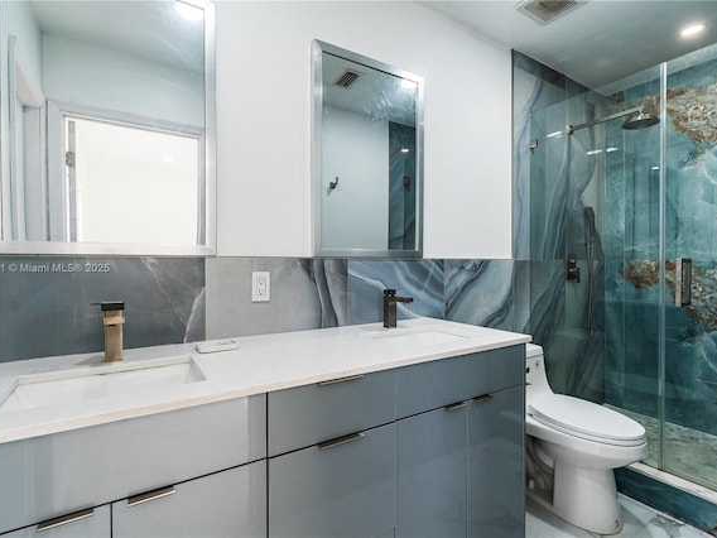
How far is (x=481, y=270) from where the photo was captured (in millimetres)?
2085

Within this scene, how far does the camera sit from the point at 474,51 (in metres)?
2.08

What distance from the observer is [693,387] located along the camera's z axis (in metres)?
2.39

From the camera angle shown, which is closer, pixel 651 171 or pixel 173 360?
pixel 173 360

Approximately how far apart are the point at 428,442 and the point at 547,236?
5.82 feet

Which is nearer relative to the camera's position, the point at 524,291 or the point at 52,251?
the point at 52,251

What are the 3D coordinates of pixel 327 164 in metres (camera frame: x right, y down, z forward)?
(-0.13, -0.44, 1.57)

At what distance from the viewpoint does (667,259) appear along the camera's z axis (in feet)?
7.62

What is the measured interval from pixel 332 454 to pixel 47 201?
1.10 m

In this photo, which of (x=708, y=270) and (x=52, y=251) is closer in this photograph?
(x=52, y=251)

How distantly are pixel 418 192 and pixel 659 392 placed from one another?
2.05m

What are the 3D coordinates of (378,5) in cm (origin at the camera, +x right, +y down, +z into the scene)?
(9, -123, 172)

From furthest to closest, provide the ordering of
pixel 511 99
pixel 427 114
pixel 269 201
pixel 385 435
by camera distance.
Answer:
pixel 511 99
pixel 427 114
pixel 269 201
pixel 385 435

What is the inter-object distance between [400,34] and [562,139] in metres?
1.36

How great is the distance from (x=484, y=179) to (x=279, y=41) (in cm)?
130

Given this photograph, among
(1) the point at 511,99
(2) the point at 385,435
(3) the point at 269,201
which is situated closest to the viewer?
(2) the point at 385,435

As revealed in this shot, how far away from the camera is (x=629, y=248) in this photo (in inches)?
99.8

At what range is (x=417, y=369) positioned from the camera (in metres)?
1.14

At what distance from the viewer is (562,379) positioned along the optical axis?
2.44m

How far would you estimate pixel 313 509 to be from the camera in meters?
0.93

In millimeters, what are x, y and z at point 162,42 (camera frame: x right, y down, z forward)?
(-671, -773, 1243)

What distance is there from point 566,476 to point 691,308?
58.2 inches

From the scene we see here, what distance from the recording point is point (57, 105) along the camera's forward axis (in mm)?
1085
